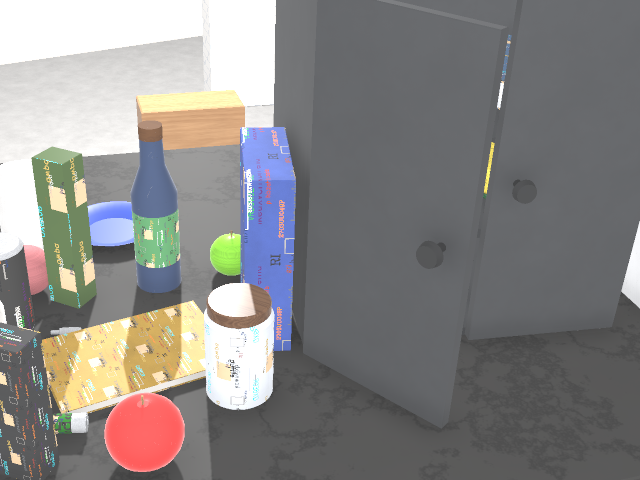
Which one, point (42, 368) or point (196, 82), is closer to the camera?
point (42, 368)

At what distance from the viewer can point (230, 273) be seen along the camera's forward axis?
1165 mm

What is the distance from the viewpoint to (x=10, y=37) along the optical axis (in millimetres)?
4013

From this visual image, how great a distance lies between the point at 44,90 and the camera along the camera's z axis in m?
3.764

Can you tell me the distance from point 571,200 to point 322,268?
1.008ft

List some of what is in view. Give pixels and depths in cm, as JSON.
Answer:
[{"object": "jar", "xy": [239, 346], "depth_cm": 89.0}, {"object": "book", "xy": [126, 358], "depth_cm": 99.4}]

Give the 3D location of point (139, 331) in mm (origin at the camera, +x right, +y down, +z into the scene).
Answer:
(-223, 113, 1042)

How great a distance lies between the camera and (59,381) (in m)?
0.953

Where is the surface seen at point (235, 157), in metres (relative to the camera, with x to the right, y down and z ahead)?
(-0.154, -0.150, 1.534)

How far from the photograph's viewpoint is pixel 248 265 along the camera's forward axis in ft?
3.187

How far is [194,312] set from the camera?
1082mm

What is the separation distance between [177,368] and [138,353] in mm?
56

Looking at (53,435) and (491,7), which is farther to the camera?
(491,7)

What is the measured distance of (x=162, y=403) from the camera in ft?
2.760

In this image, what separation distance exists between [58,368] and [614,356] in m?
0.678

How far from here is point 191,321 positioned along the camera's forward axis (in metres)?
1.065

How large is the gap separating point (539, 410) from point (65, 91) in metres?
3.243

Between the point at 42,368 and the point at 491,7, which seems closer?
the point at 42,368
